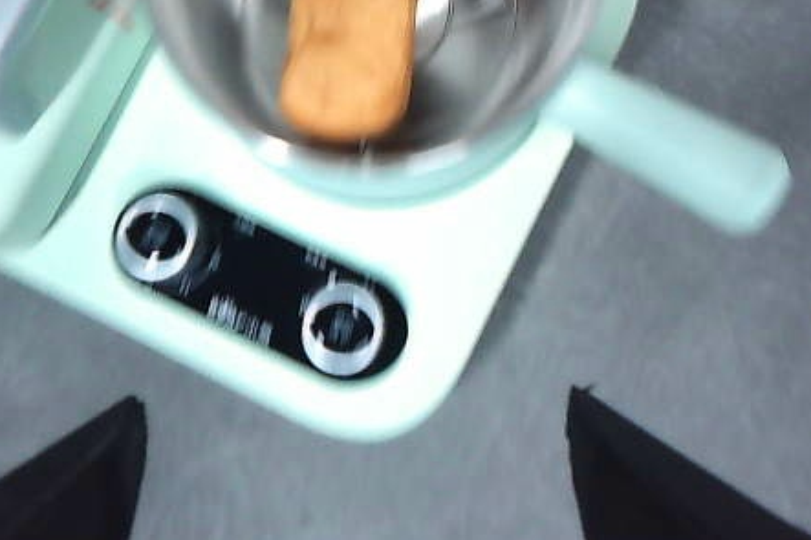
> What lateral offset do the fingertips have to make up to be aligned with the knob at pixel column 343, row 326? Tell me briefly.
Roughly 0.5 centimetres left.
